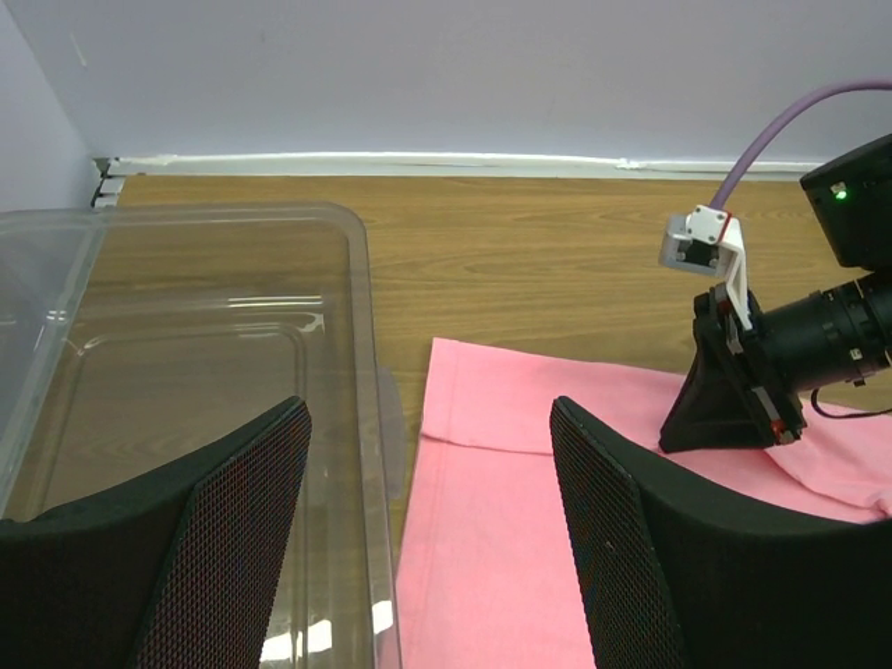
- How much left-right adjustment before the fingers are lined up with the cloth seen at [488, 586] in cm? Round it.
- Right 3 cm
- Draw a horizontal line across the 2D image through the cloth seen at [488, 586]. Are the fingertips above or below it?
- Above
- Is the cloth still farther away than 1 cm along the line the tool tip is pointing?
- Yes
